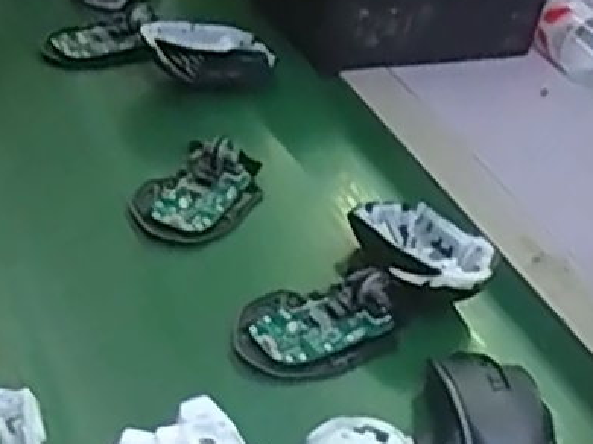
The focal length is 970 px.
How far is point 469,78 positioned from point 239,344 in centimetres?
42.6

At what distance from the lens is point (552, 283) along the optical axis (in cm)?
65.6

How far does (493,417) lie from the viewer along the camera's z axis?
50.8 cm

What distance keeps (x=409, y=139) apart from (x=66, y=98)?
0.296 metres

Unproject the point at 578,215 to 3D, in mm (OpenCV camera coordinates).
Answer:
(214, -5, 745)

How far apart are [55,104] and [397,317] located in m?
0.367

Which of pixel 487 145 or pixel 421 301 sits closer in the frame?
pixel 421 301

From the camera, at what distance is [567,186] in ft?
2.561

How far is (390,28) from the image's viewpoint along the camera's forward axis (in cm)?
85.9

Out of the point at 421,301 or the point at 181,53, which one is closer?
the point at 421,301

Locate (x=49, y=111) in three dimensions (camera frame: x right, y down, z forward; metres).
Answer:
(-0.203, -0.090, 0.799)

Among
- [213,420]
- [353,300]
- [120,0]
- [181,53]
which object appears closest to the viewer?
[213,420]

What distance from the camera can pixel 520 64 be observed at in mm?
928

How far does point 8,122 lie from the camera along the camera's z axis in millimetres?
788

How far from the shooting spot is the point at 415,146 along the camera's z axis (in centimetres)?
85.2

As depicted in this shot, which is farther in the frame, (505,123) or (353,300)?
(505,123)

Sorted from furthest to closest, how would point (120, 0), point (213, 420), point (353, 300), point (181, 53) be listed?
point (120, 0)
point (181, 53)
point (353, 300)
point (213, 420)

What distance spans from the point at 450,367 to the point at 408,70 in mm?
404

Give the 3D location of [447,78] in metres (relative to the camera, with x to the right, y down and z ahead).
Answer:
(0.137, -0.130, 0.893)

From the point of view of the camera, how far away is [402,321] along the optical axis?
0.607 m

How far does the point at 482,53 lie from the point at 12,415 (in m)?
0.597

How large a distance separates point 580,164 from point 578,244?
0.384 feet

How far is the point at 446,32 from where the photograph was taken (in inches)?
34.97
